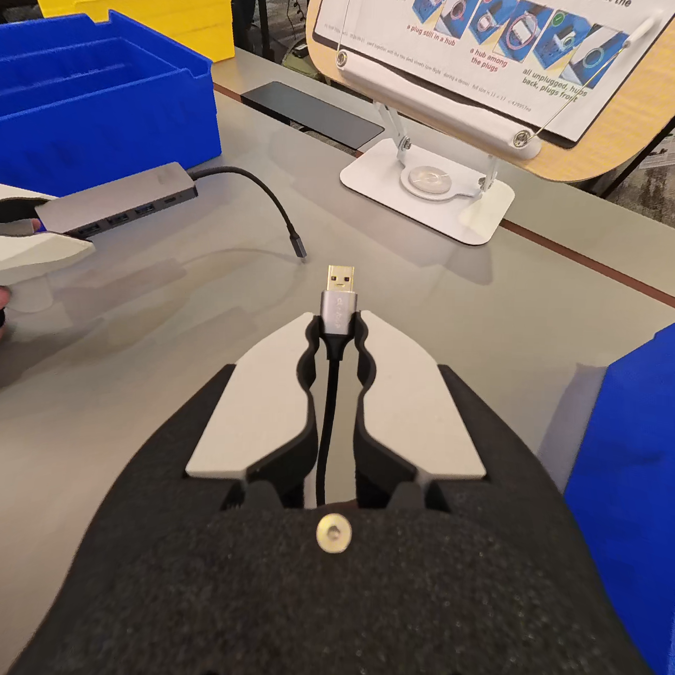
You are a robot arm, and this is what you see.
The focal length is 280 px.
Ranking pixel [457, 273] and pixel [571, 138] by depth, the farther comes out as pixel [457, 273].
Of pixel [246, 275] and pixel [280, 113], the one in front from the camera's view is pixel [246, 275].
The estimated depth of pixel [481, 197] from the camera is 406 mm.
